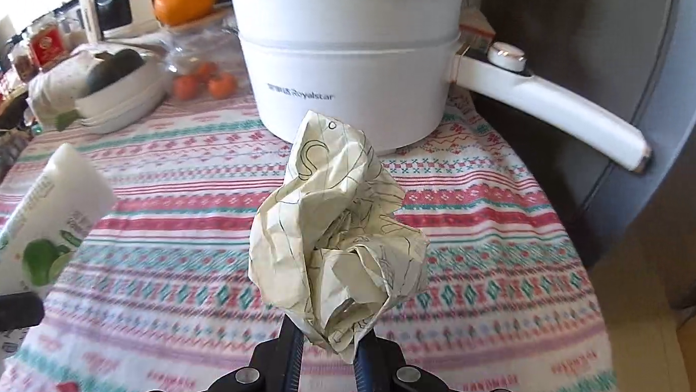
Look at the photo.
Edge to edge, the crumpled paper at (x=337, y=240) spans 57 mm.
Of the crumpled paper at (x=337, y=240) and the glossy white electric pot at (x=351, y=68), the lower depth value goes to the crumpled paper.
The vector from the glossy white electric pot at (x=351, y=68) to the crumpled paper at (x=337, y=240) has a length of 168 mm.
